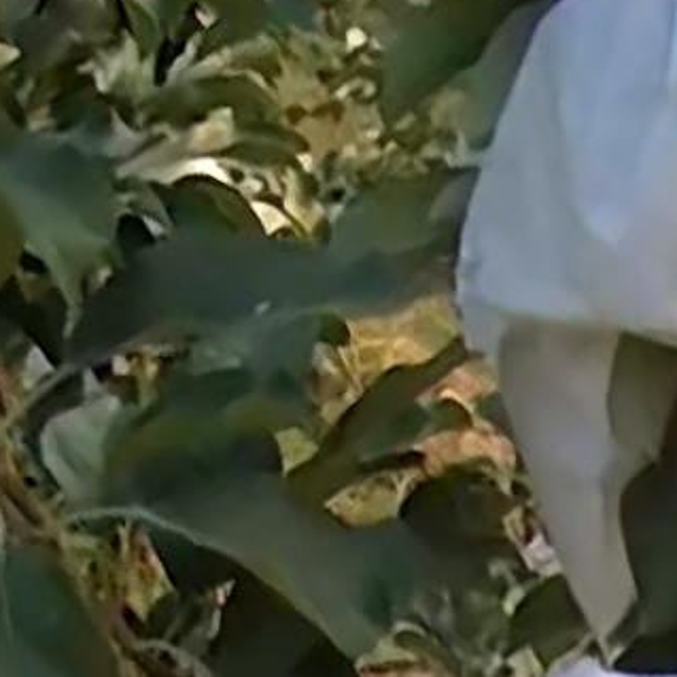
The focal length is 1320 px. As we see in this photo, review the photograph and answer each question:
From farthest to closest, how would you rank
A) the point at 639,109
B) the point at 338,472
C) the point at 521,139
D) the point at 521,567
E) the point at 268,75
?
the point at 268,75 → the point at 521,567 → the point at 338,472 → the point at 521,139 → the point at 639,109

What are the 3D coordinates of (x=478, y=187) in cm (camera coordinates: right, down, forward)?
(4.0, -4.3, 38.4)

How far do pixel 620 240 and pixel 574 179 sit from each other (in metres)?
0.02

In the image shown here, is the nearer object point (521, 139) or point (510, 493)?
point (521, 139)

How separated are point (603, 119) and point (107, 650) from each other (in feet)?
0.58

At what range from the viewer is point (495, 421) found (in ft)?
1.41

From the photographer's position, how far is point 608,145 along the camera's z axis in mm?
323

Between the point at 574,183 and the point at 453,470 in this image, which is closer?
the point at 574,183

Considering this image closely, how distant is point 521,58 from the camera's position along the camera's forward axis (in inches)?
14.57

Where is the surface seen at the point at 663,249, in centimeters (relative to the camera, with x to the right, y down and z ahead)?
(7.6, -2.1, 31.4)

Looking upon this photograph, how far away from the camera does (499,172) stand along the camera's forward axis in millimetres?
375

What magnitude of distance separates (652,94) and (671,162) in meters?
0.02

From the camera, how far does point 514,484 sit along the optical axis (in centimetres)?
45.1

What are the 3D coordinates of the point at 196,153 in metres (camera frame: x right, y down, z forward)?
(-0.065, -0.084, 0.605)

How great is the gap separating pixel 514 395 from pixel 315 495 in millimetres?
74

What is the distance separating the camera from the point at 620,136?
319mm

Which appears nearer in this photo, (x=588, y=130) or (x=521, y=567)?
(x=588, y=130)

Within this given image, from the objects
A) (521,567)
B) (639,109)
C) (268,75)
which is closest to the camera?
(639,109)

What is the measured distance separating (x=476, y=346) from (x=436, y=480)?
0.06m

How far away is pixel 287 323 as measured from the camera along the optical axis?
404 mm

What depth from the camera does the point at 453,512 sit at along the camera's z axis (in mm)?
446

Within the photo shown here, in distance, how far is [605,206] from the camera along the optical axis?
321 millimetres
